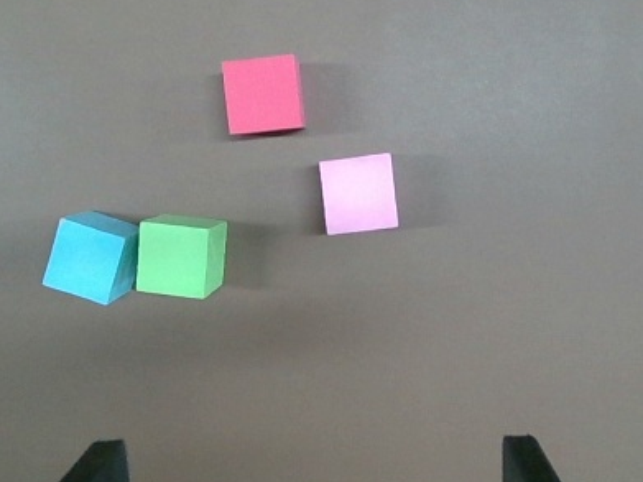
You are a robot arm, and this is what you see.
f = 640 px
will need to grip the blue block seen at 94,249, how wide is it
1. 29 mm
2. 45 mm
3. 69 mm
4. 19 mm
3
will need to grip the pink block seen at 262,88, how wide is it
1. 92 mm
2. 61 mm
2
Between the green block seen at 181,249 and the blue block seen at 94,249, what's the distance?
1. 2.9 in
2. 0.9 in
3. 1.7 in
1
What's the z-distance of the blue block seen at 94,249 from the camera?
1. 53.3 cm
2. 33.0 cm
1
